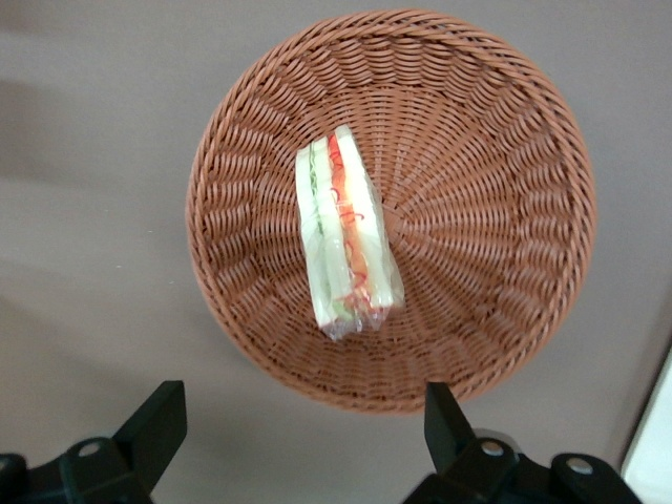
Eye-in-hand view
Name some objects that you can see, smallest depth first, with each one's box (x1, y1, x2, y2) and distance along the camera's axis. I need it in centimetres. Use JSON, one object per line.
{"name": "wrapped sandwich", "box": [296, 126, 404, 339], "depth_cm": 23.3}
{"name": "brown wicker basket", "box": [187, 10, 595, 413], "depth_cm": 31.3}

